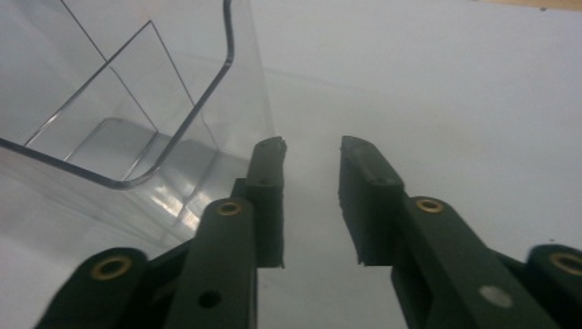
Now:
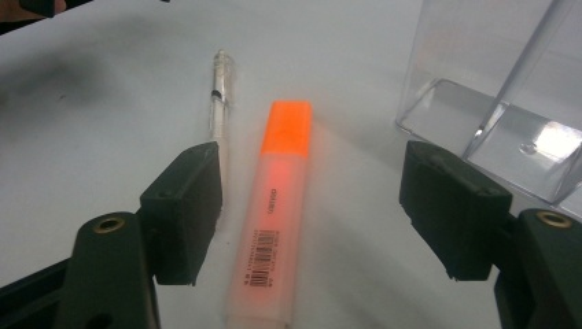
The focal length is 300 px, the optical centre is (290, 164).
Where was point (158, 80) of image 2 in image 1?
out of view
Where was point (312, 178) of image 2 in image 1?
out of view
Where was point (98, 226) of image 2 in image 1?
on the gripper
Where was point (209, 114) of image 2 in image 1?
out of view
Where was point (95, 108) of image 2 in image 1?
out of view
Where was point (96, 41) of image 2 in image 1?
out of view
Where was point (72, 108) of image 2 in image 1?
out of view
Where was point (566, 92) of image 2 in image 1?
[214, 105]
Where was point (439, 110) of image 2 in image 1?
[92, 160]
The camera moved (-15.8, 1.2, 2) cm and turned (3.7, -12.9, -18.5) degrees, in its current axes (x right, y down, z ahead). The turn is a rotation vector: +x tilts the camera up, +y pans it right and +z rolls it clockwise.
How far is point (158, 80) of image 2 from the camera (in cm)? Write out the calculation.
Same point in image 1: out of view, so can't triangulate
Depth ~ 22.2 cm
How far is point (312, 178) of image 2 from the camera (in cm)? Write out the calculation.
Same point in image 1: out of view, so can't triangulate
Depth ~ 15.6 cm
